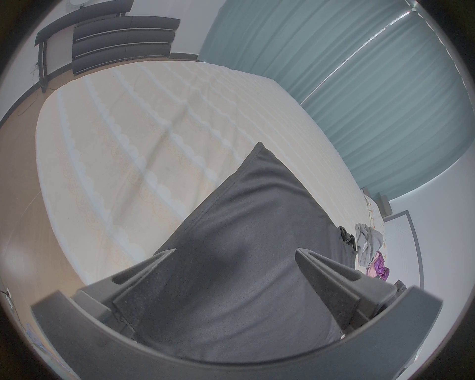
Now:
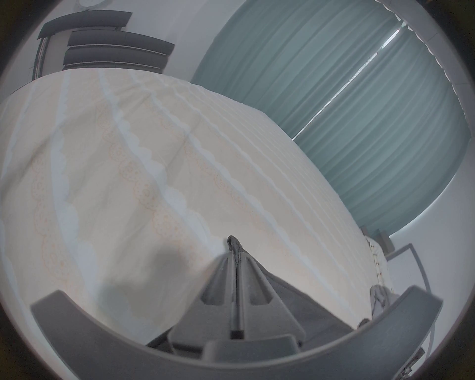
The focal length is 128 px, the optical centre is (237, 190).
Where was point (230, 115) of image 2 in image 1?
[250, 91]
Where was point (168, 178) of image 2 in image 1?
[238, 125]
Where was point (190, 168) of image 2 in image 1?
[243, 122]
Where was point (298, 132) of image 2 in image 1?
[305, 97]
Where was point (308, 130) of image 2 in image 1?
[314, 95]
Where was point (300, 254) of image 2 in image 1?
[291, 162]
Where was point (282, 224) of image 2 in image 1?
[281, 148]
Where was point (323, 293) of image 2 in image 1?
[305, 184]
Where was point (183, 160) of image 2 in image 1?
[240, 119]
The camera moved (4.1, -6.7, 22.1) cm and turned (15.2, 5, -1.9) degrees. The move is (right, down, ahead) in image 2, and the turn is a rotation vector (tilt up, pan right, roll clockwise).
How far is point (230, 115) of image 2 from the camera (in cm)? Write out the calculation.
In image 1: (250, 91)
Lens distortion: too large to triangulate
Estimated depth ≈ 33.2 cm
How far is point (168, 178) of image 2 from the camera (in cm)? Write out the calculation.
In image 1: (238, 125)
Lens distortion: too large to triangulate
Estimated depth ≈ 10.6 cm
